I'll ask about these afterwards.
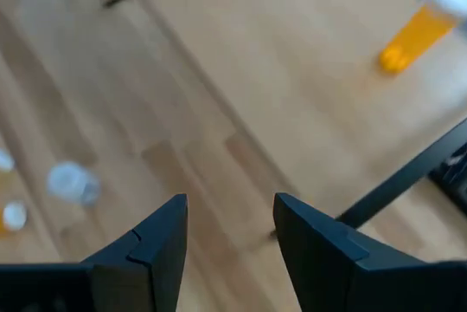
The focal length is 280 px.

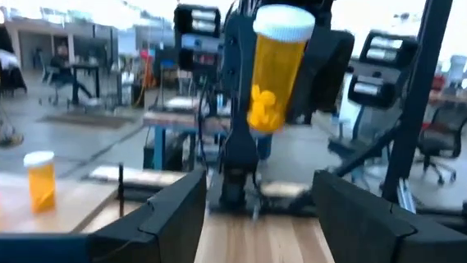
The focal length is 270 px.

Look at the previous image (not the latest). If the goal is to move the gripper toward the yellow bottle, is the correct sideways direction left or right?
right
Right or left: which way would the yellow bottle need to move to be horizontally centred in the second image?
right
